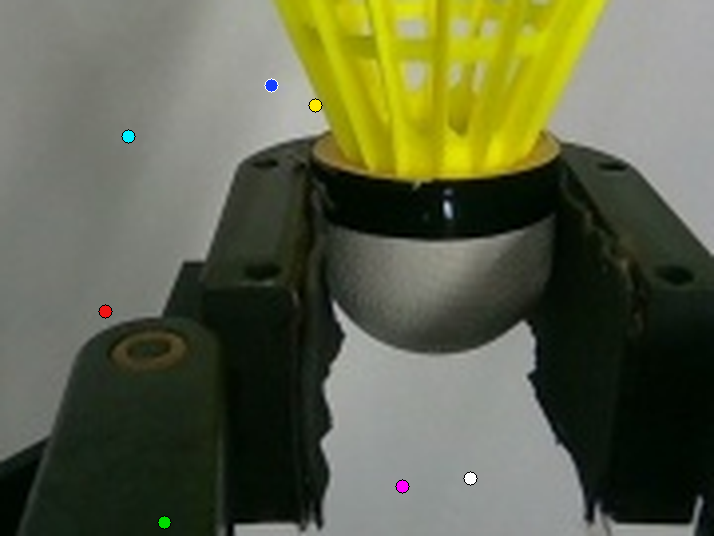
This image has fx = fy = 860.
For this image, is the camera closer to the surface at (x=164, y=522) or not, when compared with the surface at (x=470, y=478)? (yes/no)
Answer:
yes
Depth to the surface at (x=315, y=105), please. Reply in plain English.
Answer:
It's about 20.2 centimeters away.
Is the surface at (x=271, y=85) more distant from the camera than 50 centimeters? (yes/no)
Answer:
no
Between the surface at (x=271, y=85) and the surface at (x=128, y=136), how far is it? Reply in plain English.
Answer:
Approximately 3.5 centimeters.
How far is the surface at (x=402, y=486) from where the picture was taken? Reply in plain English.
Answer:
22.3 centimeters or so.
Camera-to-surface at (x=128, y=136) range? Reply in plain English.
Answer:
I'd estimate 19.6 centimeters.
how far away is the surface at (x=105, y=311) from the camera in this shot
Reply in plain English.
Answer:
It's about 20.2 centimeters away.
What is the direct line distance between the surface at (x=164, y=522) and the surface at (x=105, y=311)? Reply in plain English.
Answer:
My estimate is 15.9 centimeters.
